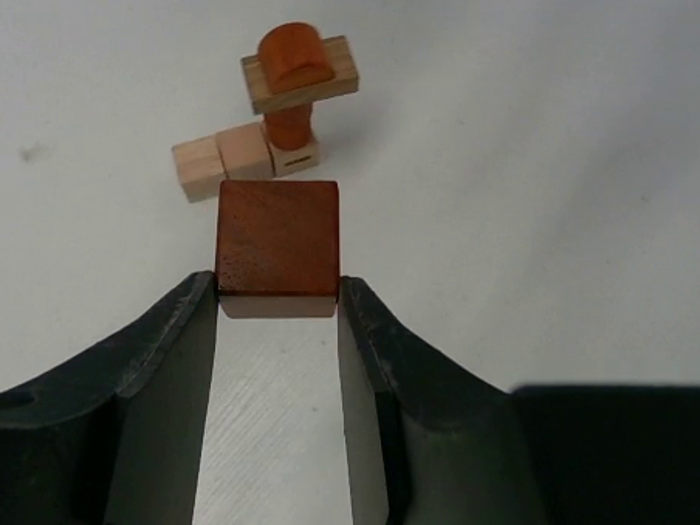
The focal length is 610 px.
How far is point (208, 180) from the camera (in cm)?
38.7
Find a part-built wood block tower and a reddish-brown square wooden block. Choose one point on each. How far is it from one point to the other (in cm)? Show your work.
Part-built wood block tower: at (296, 87), depth ≈ 31.7 cm
Reddish-brown square wooden block: at (276, 237), depth ≈ 14.3 cm
Offset in the image plane ≈ 7.4 cm
Depth offset = 31.7 − 14.3 = 17.4 cm
Total distance = √(offset in the image plane² + depth offset²) = √(7.4² + 17.4²) = 18.9 cm
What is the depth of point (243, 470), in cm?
34.3
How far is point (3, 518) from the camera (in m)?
0.05
